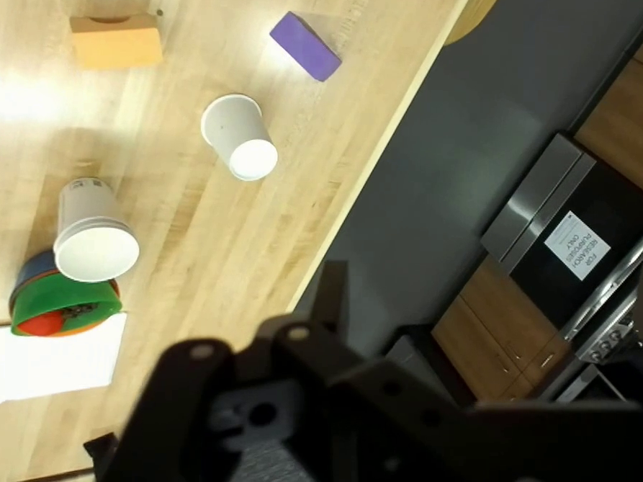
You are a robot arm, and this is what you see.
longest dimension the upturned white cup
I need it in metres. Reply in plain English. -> Measured along its longest side, the upturned white cup is about 0.114m.
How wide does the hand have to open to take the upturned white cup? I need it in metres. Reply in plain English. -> The span of the upturned white cup from edge to edge is 0.065m.
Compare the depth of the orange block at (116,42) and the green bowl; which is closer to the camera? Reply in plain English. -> Between the orange block at (116,42) and the green bowl, the one more in the foreground is the orange block.
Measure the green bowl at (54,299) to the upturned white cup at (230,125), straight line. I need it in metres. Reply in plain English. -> The direct distance between the green bowl and the upturned white cup works out to 0.296m.
